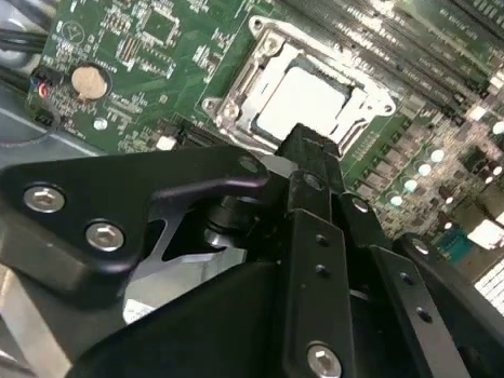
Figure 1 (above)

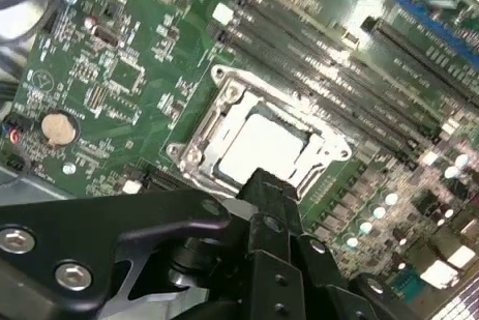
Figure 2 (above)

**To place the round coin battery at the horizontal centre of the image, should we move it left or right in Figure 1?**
right

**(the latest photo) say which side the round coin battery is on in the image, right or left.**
left

